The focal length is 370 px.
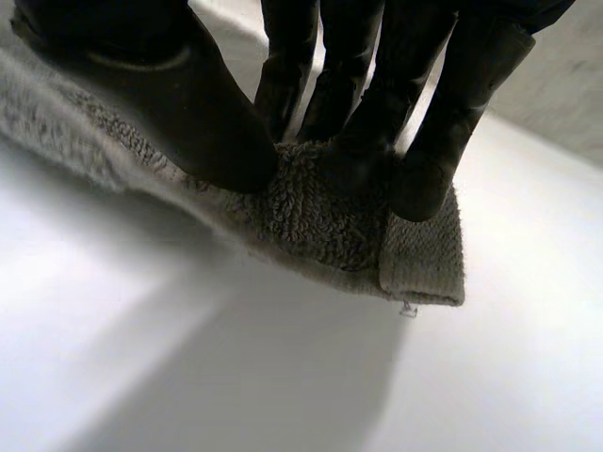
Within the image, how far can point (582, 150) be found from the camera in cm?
55.3

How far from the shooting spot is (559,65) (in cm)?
52.5

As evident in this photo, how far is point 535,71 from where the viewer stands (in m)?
0.541

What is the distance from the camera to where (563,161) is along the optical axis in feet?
1.740

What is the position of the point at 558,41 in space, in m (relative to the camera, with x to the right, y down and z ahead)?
(0.365, -0.254, 0.515)

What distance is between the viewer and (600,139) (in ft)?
1.762

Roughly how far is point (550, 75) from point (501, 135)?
11.2cm

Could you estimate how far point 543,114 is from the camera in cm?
55.8

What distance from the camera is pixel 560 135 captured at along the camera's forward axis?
559 millimetres

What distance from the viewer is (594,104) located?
52.4cm

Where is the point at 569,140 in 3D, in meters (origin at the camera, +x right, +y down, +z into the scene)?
(0.410, -0.124, 0.556)

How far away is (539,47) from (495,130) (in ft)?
0.427

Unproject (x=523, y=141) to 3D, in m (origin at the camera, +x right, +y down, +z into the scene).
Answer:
(0.331, -0.119, 0.541)

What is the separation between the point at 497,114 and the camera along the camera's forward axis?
0.588 meters
